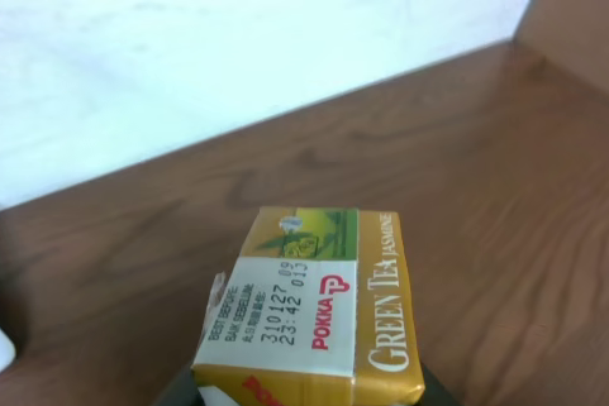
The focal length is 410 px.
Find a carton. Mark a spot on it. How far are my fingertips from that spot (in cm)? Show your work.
Where the fingertips would meet: at (297, 376), depth: about 9.5 cm
Carton: at (309, 377), depth: about 6.6 cm
Ahead = object depth - fingertip depth = 6.6 - 9.5 = -2.9 cm
Right of the fingertips: about 0.2 cm
Down from the fingertips: about -1.0 cm
Total distance = sqrt(ahead^2 + right^2 + down^2) = sqrt((-2.9)^2 + 0.2^2 + (-1.0)^2) = 3.1 cm
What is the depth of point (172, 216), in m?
0.377
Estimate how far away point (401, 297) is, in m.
0.080
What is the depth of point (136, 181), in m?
0.402
